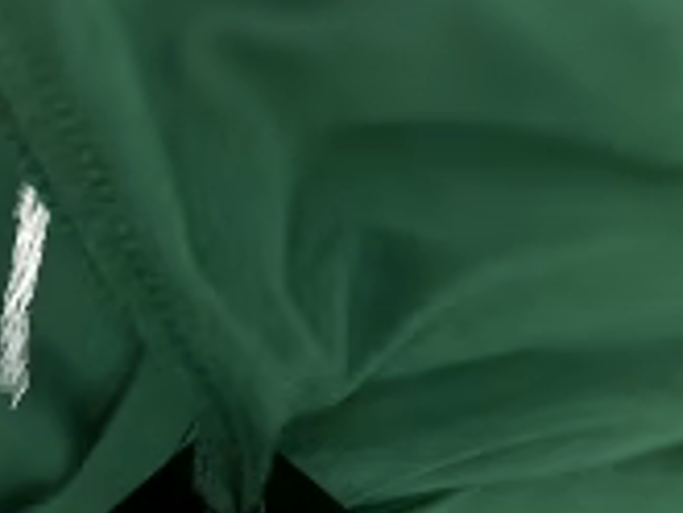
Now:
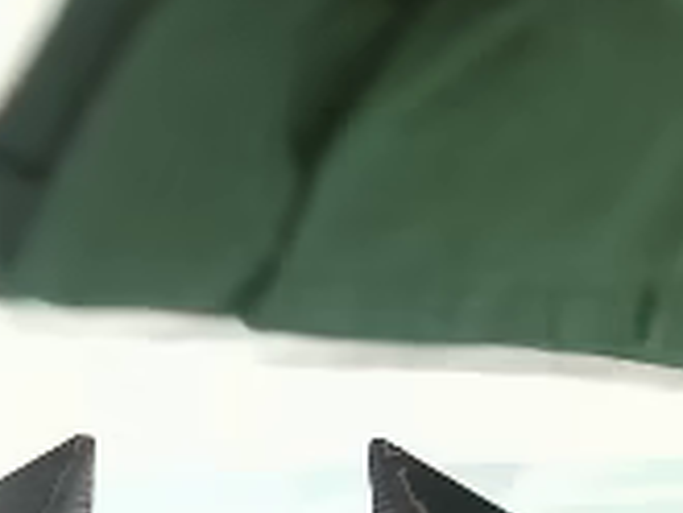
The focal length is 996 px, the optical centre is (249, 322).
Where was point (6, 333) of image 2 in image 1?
out of view
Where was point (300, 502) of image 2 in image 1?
out of view
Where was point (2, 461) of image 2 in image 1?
out of view
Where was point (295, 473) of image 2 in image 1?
out of view
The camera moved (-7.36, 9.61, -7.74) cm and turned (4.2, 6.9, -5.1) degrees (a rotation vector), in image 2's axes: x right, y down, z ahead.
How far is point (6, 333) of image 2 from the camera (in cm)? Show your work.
Same point in image 1: out of view, so can't triangulate
Depth ≈ 28.6 cm
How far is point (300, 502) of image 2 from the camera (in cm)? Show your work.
Same point in image 1: out of view, so can't triangulate
Depth ≈ 36.0 cm
